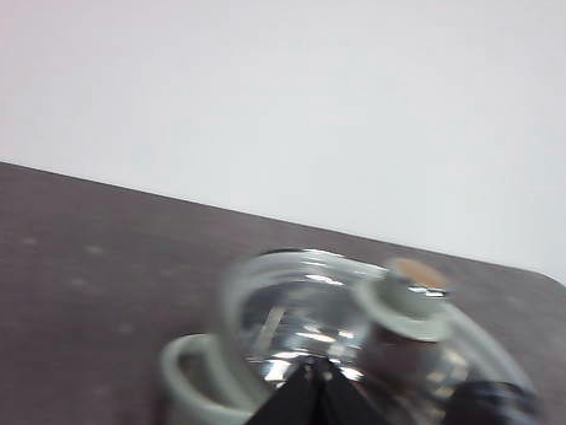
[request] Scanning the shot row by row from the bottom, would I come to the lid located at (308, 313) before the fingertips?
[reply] nope
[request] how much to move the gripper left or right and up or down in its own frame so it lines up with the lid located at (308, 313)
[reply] 0.007m to the left and 0.129m down
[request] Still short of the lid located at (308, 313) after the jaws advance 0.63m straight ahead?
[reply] nope
